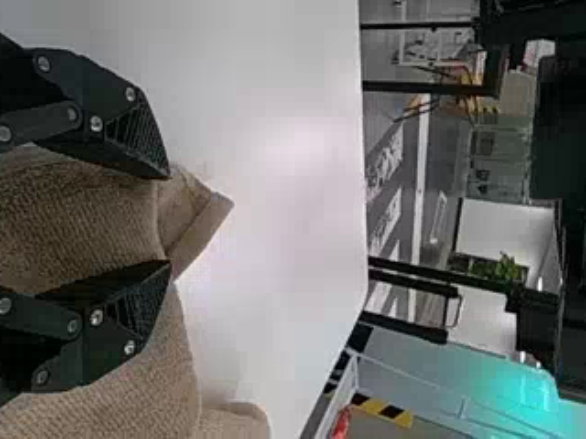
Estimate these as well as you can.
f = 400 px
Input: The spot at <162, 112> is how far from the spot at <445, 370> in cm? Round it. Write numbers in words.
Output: Two hundred forty-three centimetres.
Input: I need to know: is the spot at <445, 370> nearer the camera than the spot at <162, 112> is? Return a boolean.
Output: False
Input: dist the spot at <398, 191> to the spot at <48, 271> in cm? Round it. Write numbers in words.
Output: Four hundred twelve centimetres.
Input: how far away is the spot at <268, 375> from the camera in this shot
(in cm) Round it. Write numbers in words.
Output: Forty-one centimetres.
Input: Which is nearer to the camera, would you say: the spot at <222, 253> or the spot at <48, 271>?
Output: The spot at <48, 271>.
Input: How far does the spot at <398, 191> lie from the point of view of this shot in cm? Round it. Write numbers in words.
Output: Four hundred ten centimetres.
